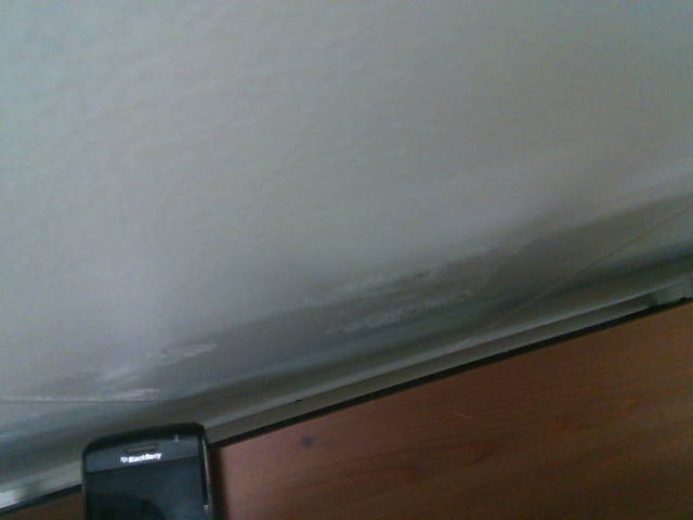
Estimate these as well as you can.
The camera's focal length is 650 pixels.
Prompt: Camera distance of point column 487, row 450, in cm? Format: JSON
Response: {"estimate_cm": 32.3}

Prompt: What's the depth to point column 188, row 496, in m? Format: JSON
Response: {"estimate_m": 0.307}

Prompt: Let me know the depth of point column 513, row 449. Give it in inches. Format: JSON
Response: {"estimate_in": 12.7}

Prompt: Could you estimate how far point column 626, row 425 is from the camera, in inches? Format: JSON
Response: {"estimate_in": 12.8}

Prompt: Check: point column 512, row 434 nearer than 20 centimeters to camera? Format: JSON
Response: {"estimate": false}

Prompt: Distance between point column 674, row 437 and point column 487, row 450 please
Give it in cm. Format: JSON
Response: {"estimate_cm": 9.1}

